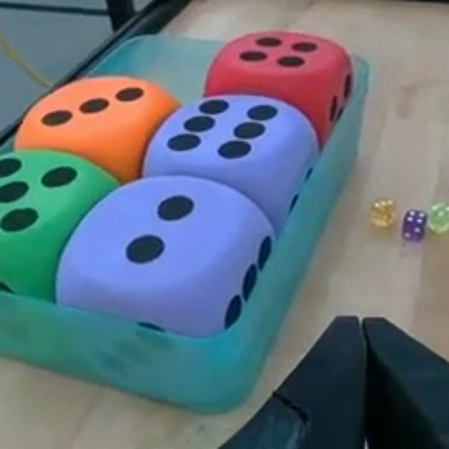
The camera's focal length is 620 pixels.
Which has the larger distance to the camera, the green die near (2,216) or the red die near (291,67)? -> The red die.
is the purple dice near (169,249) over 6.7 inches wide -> No.
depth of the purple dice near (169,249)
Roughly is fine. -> 10 inches.
